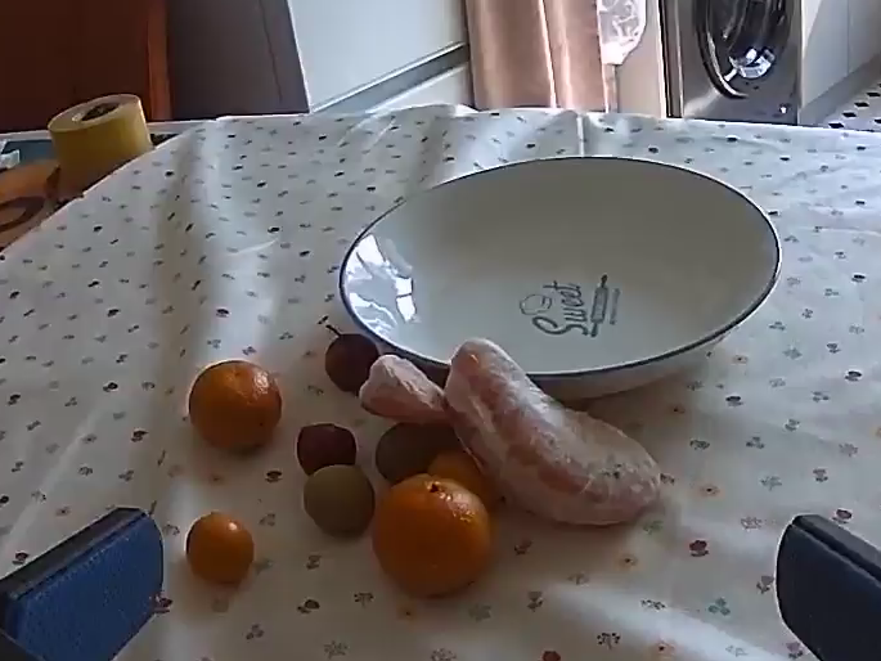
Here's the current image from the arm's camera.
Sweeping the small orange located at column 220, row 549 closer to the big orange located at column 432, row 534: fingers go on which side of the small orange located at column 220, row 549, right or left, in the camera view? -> Left.
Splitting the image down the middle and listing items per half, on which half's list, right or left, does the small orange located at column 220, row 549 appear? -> Left.
